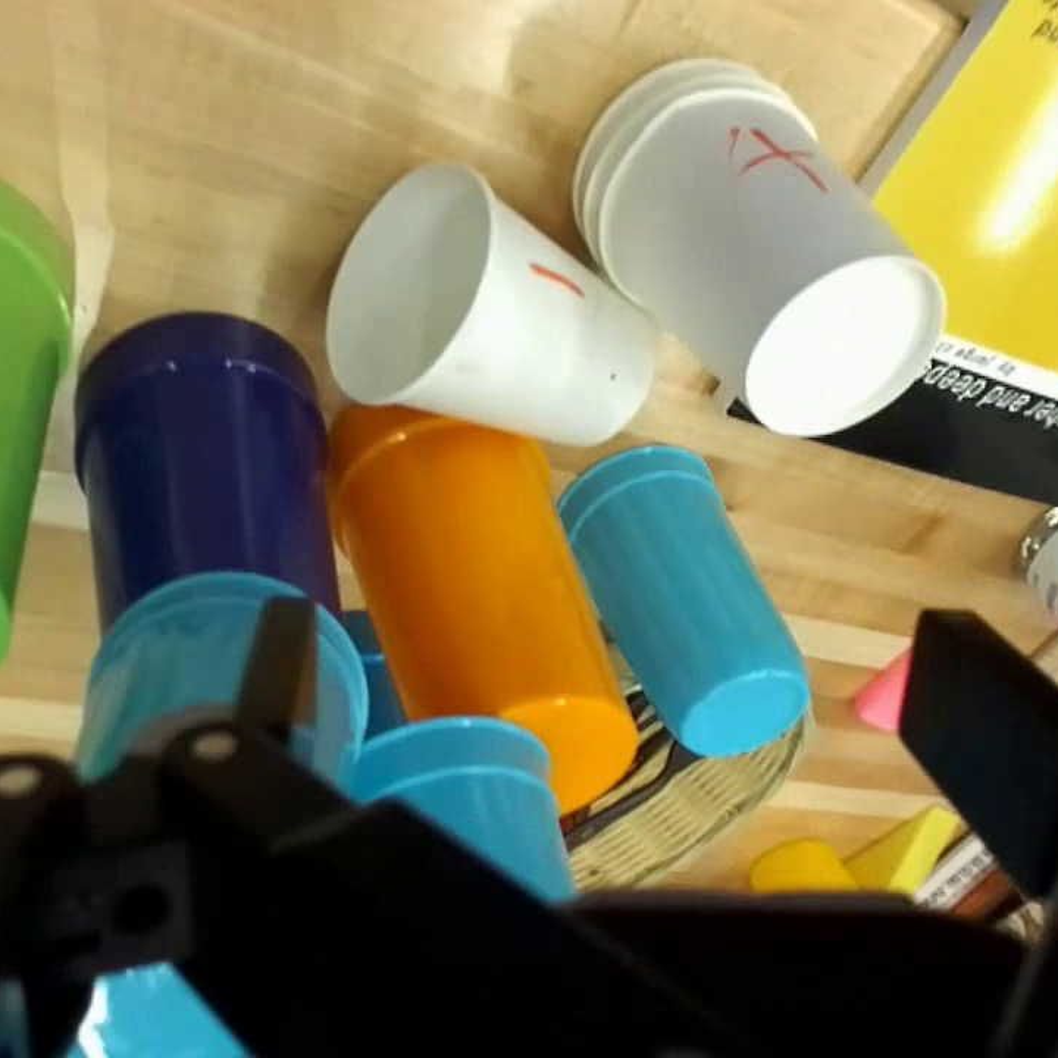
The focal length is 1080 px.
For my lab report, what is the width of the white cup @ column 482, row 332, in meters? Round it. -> I'd estimate 0.07 m.
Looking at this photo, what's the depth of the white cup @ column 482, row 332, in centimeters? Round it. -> It's roughly 32 cm from the lens.
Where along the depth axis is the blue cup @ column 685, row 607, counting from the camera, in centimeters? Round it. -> Roughly 41 cm.
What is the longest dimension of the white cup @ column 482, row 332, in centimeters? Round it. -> close to 11 cm
